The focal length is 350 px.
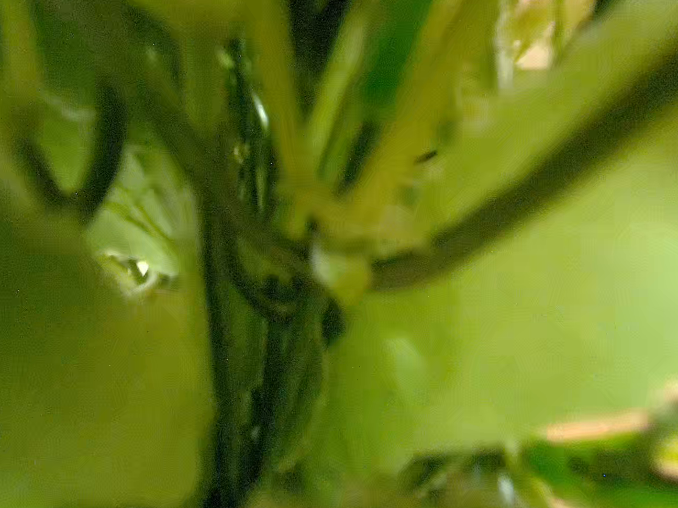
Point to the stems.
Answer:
(245, 351)

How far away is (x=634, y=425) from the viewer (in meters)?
0.096

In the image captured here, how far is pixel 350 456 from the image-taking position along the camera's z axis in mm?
97

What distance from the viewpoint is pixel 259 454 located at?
96mm

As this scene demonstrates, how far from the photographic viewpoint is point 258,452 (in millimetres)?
96

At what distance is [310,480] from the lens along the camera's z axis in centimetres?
8.9
